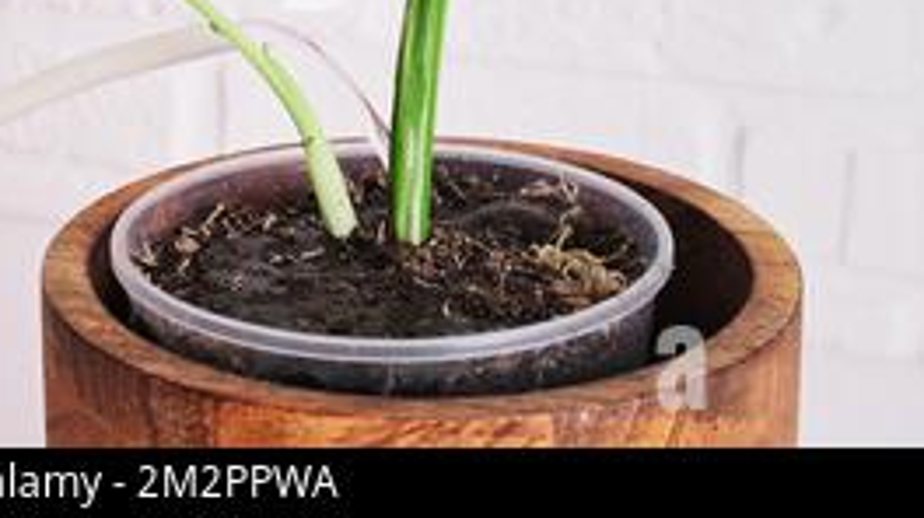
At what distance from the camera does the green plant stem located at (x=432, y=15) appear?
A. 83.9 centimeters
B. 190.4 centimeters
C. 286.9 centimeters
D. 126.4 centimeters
A.
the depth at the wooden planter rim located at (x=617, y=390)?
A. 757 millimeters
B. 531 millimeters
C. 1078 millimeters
A.
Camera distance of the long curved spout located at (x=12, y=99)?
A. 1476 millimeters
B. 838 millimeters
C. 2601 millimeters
B.
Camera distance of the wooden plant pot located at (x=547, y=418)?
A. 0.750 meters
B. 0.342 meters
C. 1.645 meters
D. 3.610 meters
A.
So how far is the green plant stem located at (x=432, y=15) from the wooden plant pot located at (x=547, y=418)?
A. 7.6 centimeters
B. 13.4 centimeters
B.
